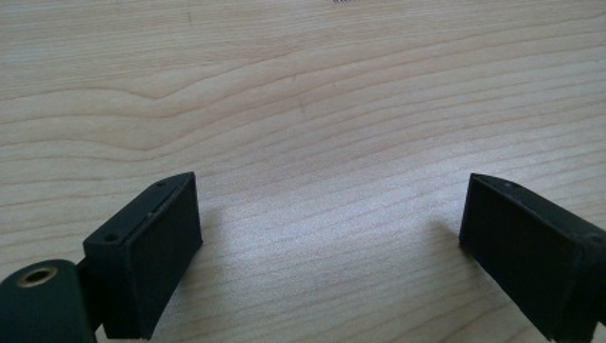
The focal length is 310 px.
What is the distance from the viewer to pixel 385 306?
0.092m

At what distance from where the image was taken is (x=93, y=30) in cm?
14.7

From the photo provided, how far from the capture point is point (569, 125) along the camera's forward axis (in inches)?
4.80

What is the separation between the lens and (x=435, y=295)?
94 millimetres

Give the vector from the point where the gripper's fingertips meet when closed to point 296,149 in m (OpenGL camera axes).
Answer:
(-0.012, 0.016, -0.003)

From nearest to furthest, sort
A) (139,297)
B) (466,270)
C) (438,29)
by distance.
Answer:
(139,297)
(466,270)
(438,29)

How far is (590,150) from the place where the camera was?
0.116 meters

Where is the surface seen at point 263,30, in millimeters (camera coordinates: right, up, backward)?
(-19, 67, -147)

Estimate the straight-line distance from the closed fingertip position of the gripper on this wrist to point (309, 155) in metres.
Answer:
0.016

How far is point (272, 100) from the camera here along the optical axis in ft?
0.418

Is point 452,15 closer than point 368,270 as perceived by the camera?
No

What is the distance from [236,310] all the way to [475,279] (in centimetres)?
7.4

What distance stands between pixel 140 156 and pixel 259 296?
2.68 inches

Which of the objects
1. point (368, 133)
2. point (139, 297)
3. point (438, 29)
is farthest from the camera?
point (438, 29)

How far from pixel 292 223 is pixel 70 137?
0.305ft

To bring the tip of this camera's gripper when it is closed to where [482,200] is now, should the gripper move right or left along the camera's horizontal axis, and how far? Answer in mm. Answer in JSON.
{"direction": "right", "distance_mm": 37}

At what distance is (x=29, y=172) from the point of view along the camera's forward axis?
112 millimetres

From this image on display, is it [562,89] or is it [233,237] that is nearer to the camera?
[233,237]

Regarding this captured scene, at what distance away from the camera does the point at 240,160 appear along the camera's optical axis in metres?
0.115

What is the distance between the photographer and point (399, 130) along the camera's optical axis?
0.121 m

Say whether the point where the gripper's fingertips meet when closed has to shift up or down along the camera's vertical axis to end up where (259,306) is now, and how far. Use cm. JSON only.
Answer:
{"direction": "down", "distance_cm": 3.3}

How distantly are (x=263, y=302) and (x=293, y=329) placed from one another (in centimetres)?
1.2

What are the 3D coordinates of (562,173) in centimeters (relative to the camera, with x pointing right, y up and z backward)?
(9.4, -0.1, -11.2)

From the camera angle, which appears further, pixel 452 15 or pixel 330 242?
pixel 452 15

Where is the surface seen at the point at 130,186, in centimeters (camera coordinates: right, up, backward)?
(-6.1, -0.5, -11.0)

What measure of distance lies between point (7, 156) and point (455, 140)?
16.9cm

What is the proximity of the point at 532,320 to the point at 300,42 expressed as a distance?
0.130 metres
